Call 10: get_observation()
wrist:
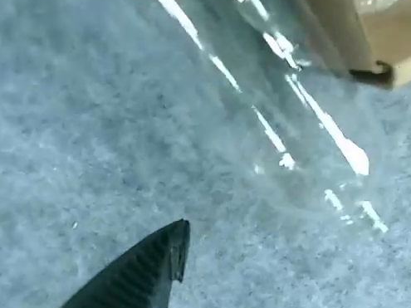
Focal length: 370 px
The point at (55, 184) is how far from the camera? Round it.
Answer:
Approximately 0.12 m.
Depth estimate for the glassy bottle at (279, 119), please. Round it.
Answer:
The camera is 0.13 m from the glassy bottle at (279, 119).
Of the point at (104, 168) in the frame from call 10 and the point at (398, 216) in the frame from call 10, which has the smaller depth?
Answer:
The point at (104, 168) in the frame from call 10, it seems.
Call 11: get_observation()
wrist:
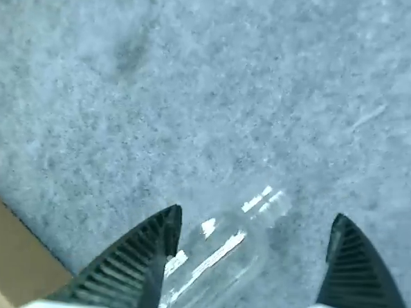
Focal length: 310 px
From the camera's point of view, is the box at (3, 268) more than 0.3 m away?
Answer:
No
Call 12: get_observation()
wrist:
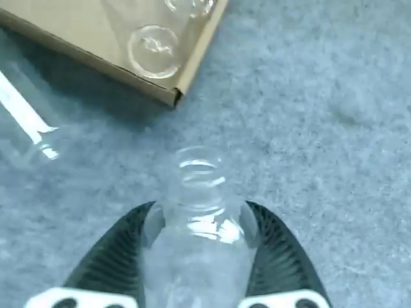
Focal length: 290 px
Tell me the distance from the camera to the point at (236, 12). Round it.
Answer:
It's roughly 0.21 m from the lens.
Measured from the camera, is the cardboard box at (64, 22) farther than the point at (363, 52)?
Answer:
No
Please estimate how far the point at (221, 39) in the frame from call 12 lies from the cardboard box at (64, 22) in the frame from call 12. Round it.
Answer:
The distance is about 0.10 m.
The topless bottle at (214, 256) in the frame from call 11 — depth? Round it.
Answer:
0.15 m or so.
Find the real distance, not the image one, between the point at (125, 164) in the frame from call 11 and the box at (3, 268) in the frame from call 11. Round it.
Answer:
approx 0.08 m
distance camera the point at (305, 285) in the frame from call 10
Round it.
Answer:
Its depth is about 0.15 m.
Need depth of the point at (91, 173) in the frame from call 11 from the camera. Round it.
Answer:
I'd say 0.17 m.
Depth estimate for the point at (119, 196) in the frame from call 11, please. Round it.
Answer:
The point at (119, 196) in the frame from call 11 sits about 0.16 m away.
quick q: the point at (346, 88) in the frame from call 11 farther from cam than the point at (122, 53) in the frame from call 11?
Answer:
No
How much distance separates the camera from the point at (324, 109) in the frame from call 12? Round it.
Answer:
0.21 m.
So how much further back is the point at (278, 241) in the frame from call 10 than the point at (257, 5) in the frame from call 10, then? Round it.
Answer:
0.02 m farther.
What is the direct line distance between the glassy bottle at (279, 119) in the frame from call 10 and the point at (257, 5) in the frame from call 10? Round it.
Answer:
Just about 0.04 m.
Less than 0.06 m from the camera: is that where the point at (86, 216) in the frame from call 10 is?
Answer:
No
